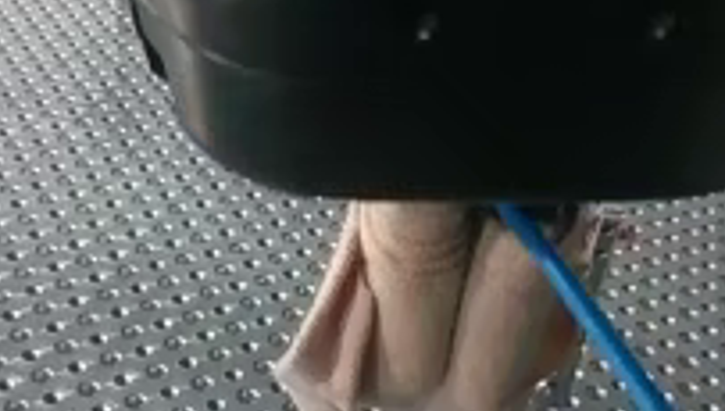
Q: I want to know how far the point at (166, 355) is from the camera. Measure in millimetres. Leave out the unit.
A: 454
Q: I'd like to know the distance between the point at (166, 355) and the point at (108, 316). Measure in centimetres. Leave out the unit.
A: 3.6
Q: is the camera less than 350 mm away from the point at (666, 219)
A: no
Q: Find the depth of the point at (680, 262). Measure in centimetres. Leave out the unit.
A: 56.8
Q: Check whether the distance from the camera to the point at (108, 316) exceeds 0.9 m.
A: no
